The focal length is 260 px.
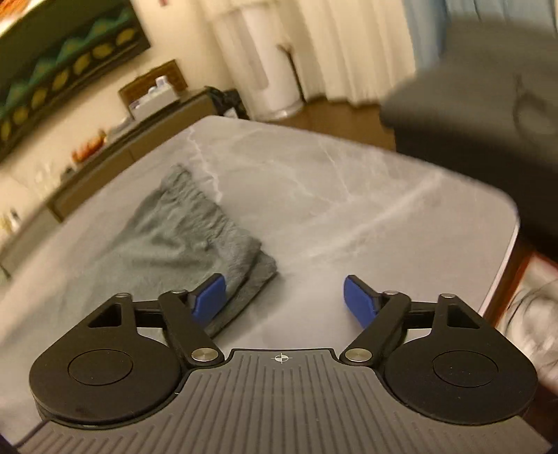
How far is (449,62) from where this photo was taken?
29.13 inches

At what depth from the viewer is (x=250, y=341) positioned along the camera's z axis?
171 mm

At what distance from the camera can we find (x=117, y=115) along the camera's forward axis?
1.373 metres

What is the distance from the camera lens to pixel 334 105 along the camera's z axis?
1.682 metres

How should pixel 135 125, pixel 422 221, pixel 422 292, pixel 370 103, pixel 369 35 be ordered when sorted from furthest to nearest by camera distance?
pixel 370 103 > pixel 135 125 > pixel 369 35 > pixel 422 221 > pixel 422 292

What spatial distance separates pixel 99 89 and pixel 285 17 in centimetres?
129.6

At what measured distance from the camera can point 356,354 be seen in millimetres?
60

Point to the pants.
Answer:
(195, 237)

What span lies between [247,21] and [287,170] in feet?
4.796

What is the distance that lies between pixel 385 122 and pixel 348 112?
1.042 meters

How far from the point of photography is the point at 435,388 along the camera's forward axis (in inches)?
1.75

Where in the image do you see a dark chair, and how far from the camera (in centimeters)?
(488,104), 45.9 centimeters

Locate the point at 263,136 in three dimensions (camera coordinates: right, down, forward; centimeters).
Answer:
(-3.7, -15.0, 41.4)

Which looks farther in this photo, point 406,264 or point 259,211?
point 259,211

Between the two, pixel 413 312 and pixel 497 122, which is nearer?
pixel 413 312

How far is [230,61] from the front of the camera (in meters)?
1.449

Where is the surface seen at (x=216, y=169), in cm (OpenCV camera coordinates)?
(-10.4, -8.6, 37.5)

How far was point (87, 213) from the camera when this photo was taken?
0.456 metres

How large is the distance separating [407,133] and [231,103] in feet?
4.754
